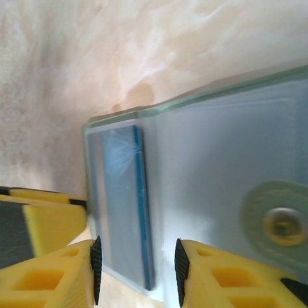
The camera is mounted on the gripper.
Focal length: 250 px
[request] Guess how far the card at (117, 192) is from the lens.
[reply] 15.2 cm
[request] Please give distance of the point at (231, 223) from the card at (117, 192).
[reply] 7.2 cm
[request] Identify whichever of the point at (64, 280) and the point at (82, 214) lies farther from the camera.
[reply] The point at (82, 214)
[request] Estimate how far from the lens the point at (48, 93) is.
[reply] 24.1 cm
